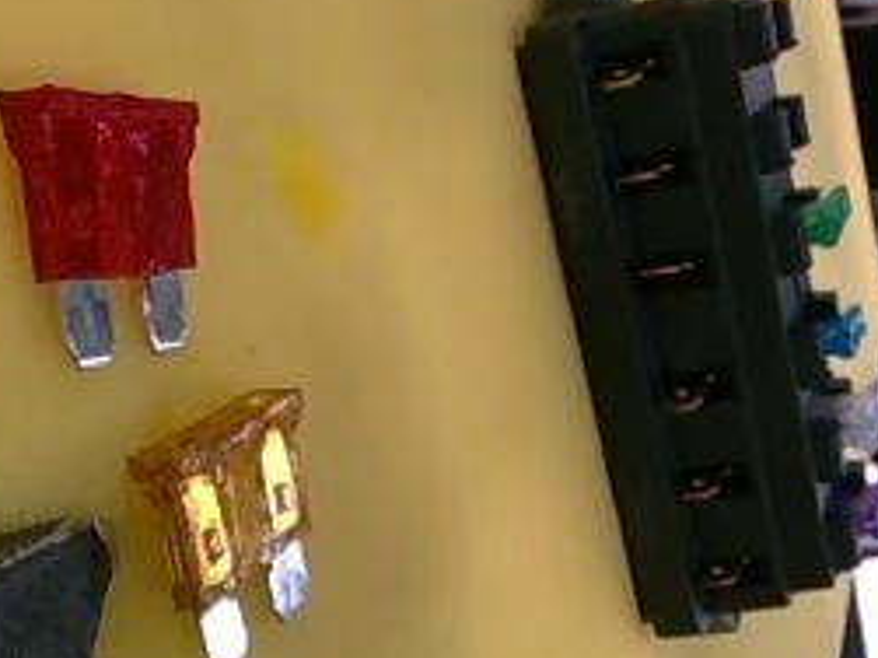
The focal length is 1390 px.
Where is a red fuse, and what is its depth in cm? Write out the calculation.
Position in the image: (103, 197)
Edges: (97, 92), (97, 365)
Apparent span = 365 - 92 = 273 px
True span ≈ 2.0 cm
Depth = focal length × true span / apparent span = 1390 × 2.0 / 273 = 10.2 cm
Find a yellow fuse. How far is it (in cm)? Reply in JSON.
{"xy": [225, 512], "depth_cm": 11.0}
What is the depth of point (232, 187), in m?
0.12
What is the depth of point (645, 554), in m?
0.22
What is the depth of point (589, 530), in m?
0.21
